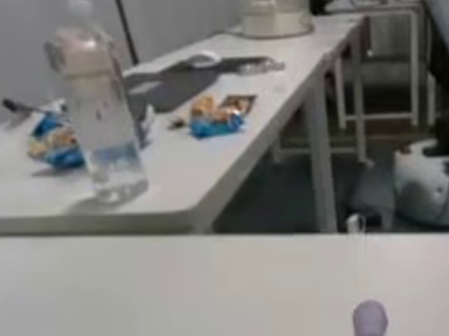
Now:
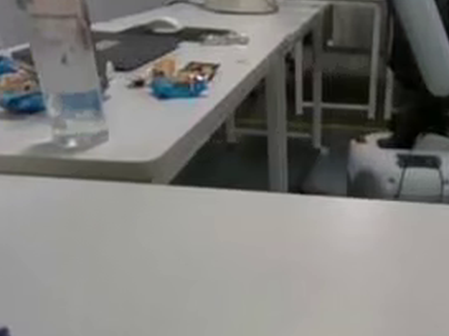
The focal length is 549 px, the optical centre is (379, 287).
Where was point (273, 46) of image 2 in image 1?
[309, 70]
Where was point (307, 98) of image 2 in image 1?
[350, 111]
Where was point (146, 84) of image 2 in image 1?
[185, 124]
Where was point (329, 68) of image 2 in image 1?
[369, 79]
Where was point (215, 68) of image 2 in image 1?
[252, 100]
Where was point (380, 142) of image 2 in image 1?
[425, 151]
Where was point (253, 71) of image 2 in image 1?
[289, 99]
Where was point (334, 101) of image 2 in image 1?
[376, 111]
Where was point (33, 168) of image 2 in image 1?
[77, 227]
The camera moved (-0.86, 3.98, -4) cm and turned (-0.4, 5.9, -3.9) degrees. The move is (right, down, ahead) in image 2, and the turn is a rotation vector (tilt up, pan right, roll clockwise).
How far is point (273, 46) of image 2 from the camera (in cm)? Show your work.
Match in image 1: (309, 70)
Lens distortion: small
With the camera's turn undone = (309, 70) rotated by (0.4, -5.9, 3.9) degrees = (266, 55)
Shift in y = 55 - 46 = 9 px, too small to triangulate
Depth ≈ 147.7 cm
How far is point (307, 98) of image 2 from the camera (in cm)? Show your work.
Match in image 1: (350, 111)
Lens distortion: small
With the camera's turn undone = (350, 111) rotated by (0.4, -5.9, 3.9) degrees = (305, 102)
Shift in y = 102 - 98 = 4 px, too small to triangulate
Depth ≈ 406.8 cm
